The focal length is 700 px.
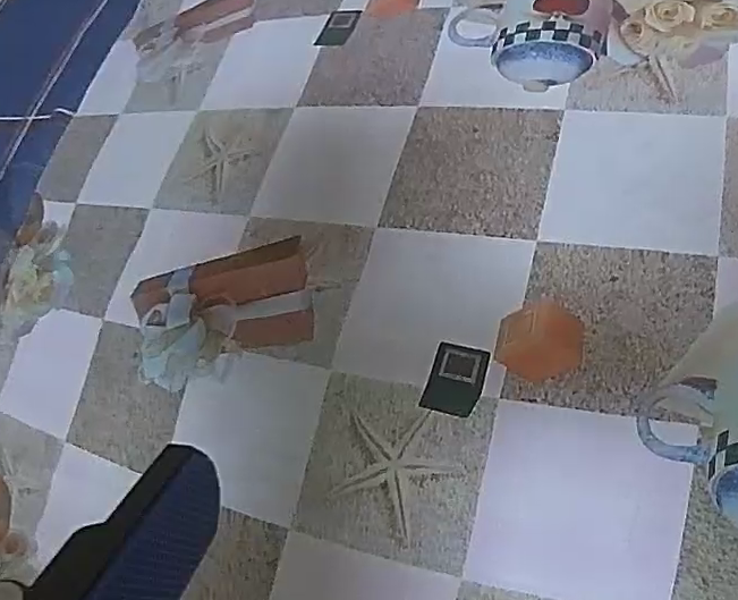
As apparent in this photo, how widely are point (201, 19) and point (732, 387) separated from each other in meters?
0.362

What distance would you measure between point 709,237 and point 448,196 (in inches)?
4.05

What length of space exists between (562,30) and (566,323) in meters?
0.140

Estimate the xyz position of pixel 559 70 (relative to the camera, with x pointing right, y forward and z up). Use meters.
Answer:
(0.079, 0.277, 0.098)

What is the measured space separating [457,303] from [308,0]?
0.696ft

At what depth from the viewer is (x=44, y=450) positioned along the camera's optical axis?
310 mm

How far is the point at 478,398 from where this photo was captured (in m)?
0.233

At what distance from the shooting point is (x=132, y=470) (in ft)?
0.930

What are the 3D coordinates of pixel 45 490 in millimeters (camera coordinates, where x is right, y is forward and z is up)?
(-157, 301, -91)

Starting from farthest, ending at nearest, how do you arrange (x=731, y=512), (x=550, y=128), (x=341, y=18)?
(x=341, y=18) → (x=550, y=128) → (x=731, y=512)

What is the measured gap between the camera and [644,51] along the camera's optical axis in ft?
0.864

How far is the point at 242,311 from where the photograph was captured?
291mm

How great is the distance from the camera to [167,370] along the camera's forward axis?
0.296 meters

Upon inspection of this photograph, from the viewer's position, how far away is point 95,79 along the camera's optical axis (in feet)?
1.395

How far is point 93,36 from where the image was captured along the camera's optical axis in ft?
1.490

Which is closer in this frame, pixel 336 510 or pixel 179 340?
pixel 336 510

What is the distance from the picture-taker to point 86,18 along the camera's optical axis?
1.552 feet

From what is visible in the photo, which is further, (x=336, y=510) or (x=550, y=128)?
(x=550, y=128)

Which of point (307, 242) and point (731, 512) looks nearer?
point (731, 512)

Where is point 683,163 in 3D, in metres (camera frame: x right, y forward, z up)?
(0.116, 0.237, 0.050)

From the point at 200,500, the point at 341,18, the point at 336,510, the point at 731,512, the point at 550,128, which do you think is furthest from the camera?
the point at 341,18

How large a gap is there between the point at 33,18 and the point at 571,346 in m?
0.536

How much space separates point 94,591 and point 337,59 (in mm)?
299
